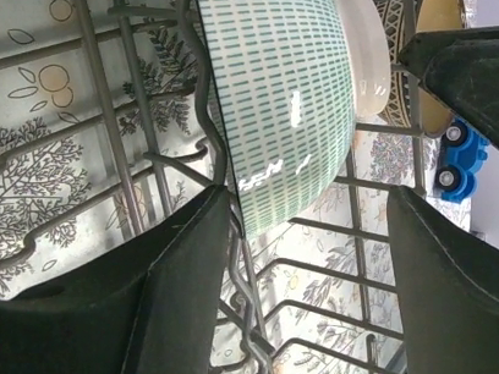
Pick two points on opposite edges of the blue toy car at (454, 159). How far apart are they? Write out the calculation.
Actual size ~ 4.5 cm
Opposite edges: (439, 157), (481, 165)
Size in the image = sqrt((481 - 439)**2 + (165 - 157)**2) = 43 px
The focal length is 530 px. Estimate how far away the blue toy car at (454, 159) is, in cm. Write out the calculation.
Depth = focal length * actual size / size in the image = 530 * 4.5 / 43 = 55.5 cm
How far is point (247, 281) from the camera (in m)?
0.285
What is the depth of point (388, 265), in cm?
47.0
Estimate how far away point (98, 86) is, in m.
0.191
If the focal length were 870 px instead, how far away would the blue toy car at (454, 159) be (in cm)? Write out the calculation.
Depth = focal length * actual size / size in the image = 870 * 4.5 / 43 = 91.0 cm
